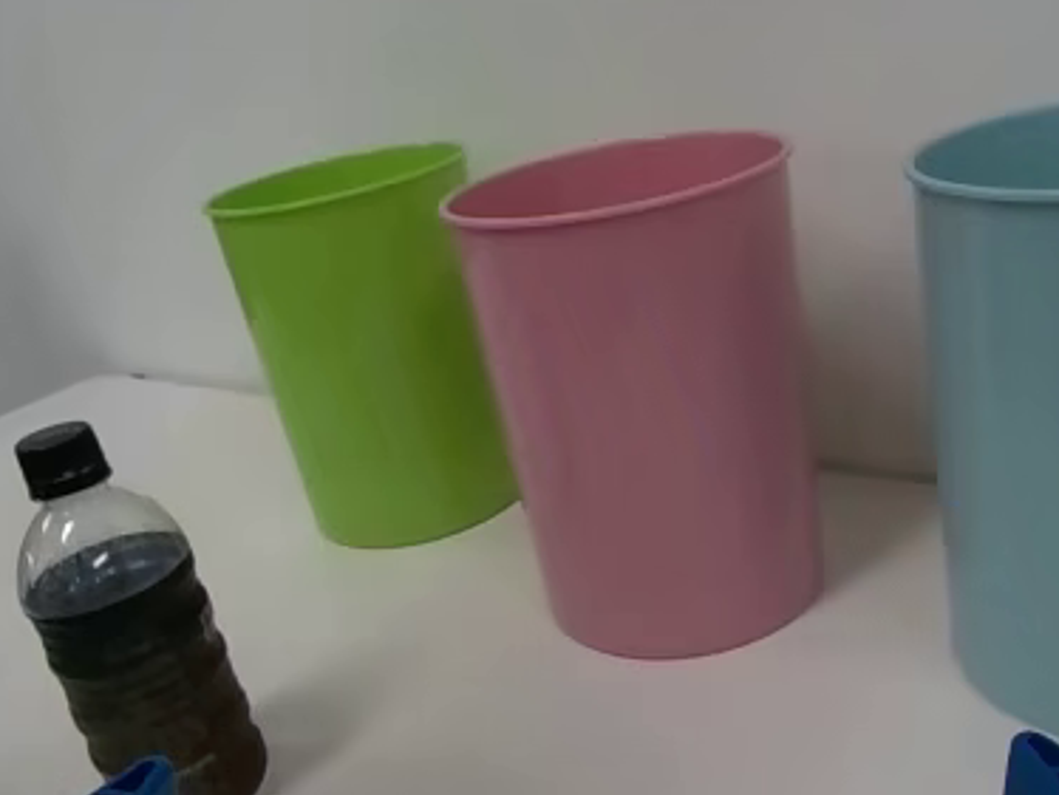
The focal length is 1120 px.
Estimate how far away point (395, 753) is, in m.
0.513
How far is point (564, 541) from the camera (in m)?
0.540
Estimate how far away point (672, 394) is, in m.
0.483
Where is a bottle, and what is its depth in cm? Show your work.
Location: (117, 604)
Endpoints: (50, 661), (205, 591)
Size in pixels = sqrt((205 - 50)^2 + (661 - 591)^2) = 170 px
True size: about 6.6 cm
Depth = focal length * true size / size in pixels = 1120 * 6.6 / 170 = 43.5 cm
